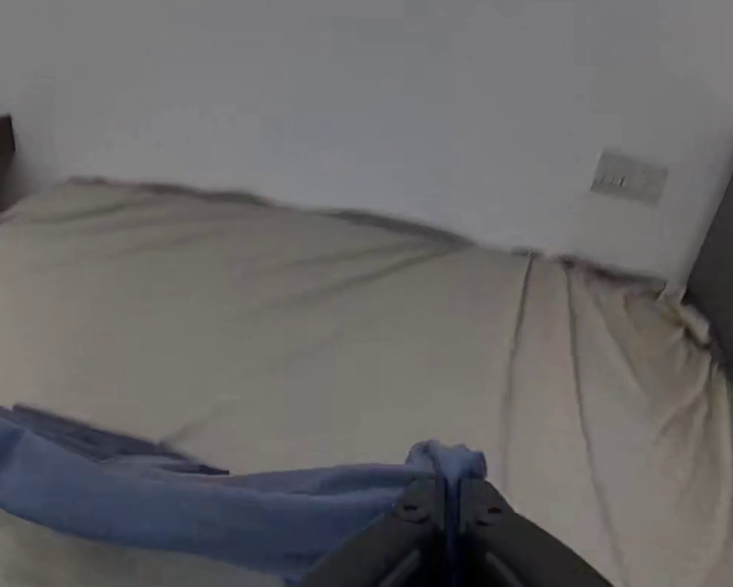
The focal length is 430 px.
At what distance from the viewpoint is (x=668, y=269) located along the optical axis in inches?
36.68

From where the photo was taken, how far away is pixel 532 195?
940 mm

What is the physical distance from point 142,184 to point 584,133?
122.1 cm

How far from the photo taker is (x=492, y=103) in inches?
33.57

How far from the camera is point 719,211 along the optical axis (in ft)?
2.538

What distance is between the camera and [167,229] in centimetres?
96.2

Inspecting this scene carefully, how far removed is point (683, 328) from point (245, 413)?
0.902m

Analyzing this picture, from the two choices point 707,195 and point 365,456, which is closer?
point 365,456

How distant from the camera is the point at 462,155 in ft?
3.068

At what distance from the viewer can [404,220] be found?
1.060 metres

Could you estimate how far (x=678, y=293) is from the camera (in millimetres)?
861

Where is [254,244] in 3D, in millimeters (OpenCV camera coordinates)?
(-247, -106, 927)

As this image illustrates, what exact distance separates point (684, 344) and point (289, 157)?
3.352ft

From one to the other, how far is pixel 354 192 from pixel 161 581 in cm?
90.4

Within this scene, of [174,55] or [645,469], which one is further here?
[174,55]

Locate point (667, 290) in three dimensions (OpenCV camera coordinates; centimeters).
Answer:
(73.5, -1.2, 87.9)

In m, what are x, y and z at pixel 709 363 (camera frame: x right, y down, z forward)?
(0.699, 0.143, 0.680)

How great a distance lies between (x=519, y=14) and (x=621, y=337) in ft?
2.313

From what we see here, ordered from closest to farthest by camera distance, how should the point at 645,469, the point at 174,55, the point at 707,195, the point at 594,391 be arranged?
the point at 645,469, the point at 594,391, the point at 707,195, the point at 174,55

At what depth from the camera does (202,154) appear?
3.589ft

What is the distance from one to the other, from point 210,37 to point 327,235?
59.0 cm

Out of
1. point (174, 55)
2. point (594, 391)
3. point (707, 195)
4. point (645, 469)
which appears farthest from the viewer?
point (174, 55)

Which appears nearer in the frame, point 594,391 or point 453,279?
point 594,391
